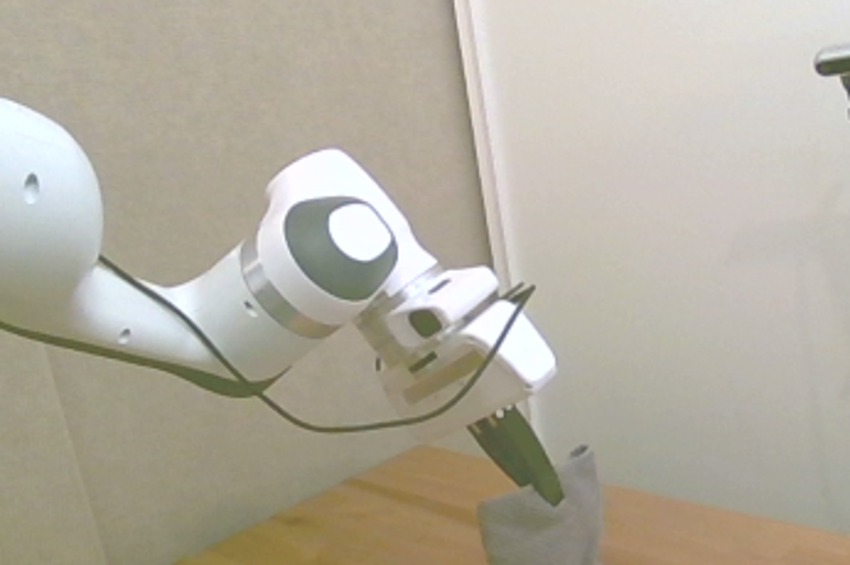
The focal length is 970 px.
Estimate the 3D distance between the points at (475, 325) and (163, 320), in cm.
22.2
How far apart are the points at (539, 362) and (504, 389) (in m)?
0.039
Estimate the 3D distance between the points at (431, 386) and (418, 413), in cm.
4.4
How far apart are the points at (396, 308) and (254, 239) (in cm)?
12.6
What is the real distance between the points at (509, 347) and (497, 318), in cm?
2.6
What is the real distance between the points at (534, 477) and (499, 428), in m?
0.052
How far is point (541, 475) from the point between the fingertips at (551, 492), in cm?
2.4
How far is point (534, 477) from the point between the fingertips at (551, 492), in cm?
2.7
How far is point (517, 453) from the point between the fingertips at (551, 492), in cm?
5.2
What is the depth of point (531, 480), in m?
0.827
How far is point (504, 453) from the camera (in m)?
0.829
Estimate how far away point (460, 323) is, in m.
0.746
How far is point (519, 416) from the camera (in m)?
0.819
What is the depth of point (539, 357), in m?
0.749
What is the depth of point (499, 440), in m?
0.823
